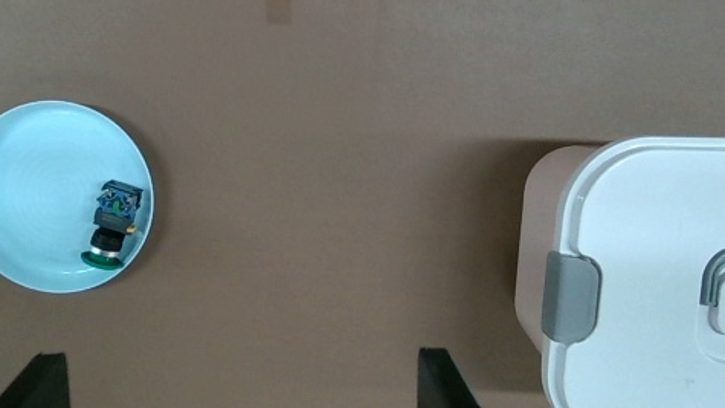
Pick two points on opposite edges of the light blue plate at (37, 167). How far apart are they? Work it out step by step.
Physical size ~ 18.4 cm
Edge pixels: (56, 101), (56, 292)
Apparent size = 292 - 101 = 191 px
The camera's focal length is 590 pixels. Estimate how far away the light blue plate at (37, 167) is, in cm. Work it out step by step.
Distance from the camera = focal length * physical size / apparent size = 590 * 18.4 / 191 = 56.8 cm
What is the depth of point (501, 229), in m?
0.579
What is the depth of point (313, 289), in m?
0.587
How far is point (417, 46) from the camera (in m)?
0.561
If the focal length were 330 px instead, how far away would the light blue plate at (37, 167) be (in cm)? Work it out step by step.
Distance from the camera = focal length * physical size / apparent size = 330 * 18.4 / 191 = 31.8 cm
